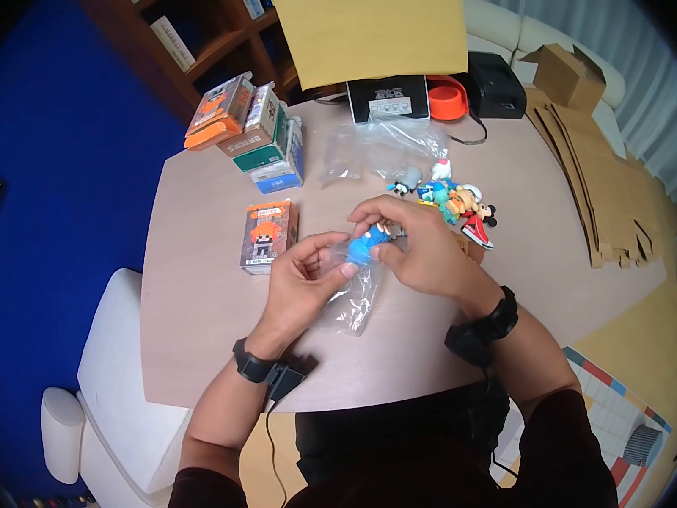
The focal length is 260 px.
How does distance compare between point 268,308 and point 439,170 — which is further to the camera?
point 439,170

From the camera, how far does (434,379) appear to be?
31.9 centimetres

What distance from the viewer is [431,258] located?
239mm

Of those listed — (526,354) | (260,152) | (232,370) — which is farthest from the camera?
(260,152)

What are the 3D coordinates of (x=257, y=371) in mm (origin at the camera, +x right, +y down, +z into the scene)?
(-101, 147, 292)

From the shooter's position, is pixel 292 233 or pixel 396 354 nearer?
pixel 396 354

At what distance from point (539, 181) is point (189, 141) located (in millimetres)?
608

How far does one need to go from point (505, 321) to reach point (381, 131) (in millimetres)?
352

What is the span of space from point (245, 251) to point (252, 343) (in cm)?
16.0

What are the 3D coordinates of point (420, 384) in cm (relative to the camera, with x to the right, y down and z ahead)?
(11.6, 18.1, 32.0)

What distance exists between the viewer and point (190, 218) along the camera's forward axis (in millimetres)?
571

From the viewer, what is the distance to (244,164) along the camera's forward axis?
0.39m

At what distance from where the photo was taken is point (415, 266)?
24.5 centimetres

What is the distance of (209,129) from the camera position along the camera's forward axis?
0.937 ft

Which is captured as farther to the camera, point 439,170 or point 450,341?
point 439,170

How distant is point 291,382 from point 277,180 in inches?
13.00

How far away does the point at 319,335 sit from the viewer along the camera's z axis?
367 millimetres

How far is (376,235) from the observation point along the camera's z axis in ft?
0.96

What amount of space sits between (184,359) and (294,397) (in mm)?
256

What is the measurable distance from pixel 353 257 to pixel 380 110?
12.23 inches

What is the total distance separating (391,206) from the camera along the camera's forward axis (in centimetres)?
25.1

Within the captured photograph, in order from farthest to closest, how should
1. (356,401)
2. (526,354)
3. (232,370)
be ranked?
1. (356,401)
2. (232,370)
3. (526,354)

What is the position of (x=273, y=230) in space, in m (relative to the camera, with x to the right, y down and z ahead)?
(-0.102, -0.038, 0.399)
